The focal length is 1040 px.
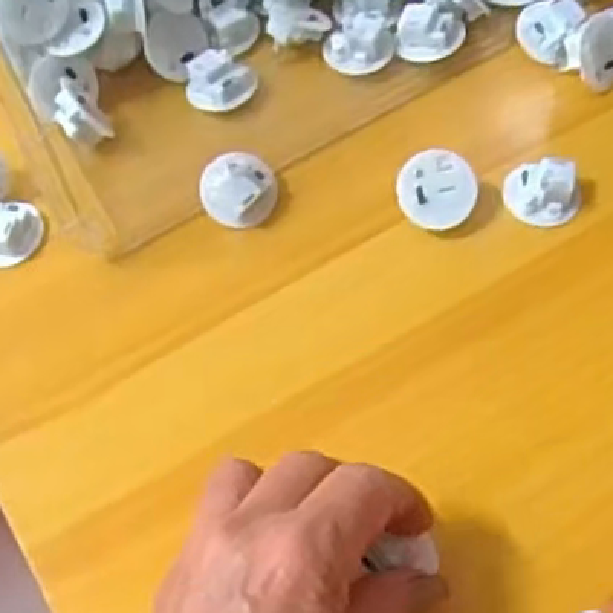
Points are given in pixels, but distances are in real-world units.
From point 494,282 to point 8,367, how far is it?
203 millimetres

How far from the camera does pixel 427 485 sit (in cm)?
38.3

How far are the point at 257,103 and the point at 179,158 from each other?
4.8 cm

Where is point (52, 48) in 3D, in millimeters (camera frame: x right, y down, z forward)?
(-114, -115, 472)

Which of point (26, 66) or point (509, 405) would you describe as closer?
point (509, 405)

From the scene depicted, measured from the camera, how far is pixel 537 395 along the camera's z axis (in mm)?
400

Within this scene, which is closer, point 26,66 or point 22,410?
point 22,410

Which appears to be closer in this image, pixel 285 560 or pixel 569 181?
pixel 285 560

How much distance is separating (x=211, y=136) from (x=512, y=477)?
0.218 m

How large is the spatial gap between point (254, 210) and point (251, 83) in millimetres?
75

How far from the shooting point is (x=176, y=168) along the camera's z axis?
48.2 centimetres

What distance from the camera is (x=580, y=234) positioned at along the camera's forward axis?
17.28 inches

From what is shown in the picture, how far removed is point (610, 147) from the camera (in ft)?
1.524

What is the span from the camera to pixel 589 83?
47.9 cm

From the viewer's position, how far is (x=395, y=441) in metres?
0.395

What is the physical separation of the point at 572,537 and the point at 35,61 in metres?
0.308

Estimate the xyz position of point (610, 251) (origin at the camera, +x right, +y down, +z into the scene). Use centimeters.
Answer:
(12.7, -2.3, 43.4)

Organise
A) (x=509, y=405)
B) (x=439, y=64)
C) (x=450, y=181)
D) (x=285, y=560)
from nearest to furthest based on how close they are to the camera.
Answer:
(x=285, y=560), (x=509, y=405), (x=450, y=181), (x=439, y=64)

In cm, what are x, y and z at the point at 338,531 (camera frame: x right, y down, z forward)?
(0.9, 6.5, 29.6)

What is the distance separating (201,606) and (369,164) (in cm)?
24.4

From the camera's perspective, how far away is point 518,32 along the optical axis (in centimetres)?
49.7

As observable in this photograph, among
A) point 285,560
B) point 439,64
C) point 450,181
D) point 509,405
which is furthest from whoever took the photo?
point 439,64

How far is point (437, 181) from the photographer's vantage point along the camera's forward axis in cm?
43.8
